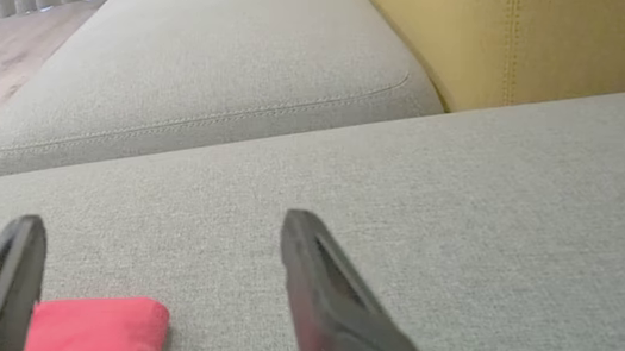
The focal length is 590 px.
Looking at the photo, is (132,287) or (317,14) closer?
(132,287)

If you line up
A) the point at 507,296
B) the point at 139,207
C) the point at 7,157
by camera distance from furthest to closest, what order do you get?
1. the point at 7,157
2. the point at 139,207
3. the point at 507,296

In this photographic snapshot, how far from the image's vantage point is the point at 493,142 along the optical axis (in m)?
0.409

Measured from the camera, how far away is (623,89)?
1.931ft

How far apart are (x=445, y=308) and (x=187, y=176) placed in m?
0.205

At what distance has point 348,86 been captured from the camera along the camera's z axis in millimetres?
651

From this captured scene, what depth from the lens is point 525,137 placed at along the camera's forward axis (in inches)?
16.22

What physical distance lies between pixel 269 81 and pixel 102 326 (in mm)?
461

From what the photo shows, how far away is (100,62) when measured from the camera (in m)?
0.765

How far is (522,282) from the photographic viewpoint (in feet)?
0.917

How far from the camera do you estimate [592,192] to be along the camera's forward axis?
0.341 metres

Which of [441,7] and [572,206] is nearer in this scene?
[572,206]

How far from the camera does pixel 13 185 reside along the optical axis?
1.437ft

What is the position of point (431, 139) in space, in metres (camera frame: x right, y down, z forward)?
(0.076, -0.024, 0.424)

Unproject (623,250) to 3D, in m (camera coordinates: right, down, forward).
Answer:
(0.132, 0.033, 0.296)

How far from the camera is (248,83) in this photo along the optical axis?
2.153 ft

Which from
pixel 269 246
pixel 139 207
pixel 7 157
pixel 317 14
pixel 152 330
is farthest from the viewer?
pixel 317 14

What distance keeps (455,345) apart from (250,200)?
153mm

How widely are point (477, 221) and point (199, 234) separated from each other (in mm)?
143

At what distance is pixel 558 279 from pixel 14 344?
25.0 cm

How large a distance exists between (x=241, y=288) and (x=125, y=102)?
1.431 ft

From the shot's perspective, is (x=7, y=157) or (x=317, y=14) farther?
(x=317, y=14)

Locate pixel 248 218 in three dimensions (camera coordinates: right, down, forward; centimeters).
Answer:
(-3.7, 2.5, 33.9)
